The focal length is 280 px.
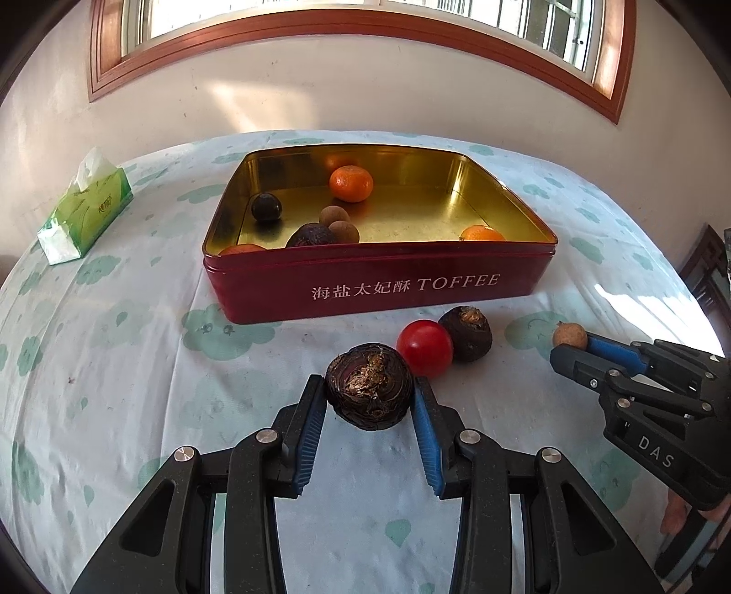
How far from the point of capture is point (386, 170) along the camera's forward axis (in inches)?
10.96

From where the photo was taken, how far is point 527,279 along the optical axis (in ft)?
0.598

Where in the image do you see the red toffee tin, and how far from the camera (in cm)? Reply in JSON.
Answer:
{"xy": [379, 286], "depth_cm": 15.8}

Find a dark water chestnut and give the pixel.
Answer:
(369, 386)

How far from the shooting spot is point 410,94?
19.39 inches

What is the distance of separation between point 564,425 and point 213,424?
197 millimetres

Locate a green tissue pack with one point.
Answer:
(85, 210)

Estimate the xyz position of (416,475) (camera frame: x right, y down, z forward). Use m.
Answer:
(0.023, 0.077, 0.112)

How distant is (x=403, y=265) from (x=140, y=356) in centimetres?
17.4

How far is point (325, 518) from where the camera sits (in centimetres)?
9.6

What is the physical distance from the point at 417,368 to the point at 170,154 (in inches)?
23.14

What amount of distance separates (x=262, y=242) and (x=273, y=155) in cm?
10.3

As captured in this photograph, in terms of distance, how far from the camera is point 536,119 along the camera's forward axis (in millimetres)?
517

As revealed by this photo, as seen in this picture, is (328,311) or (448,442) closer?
(448,442)

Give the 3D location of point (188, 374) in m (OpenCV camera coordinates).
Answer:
(-0.101, 0.037, 0.133)

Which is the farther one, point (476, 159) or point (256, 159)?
point (476, 159)

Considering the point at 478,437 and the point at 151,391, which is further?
the point at 151,391

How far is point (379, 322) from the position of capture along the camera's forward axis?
0.169 meters

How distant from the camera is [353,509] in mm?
100

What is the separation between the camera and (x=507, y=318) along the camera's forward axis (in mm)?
180

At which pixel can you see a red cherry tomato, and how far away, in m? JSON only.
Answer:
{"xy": [425, 347], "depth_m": 0.131}
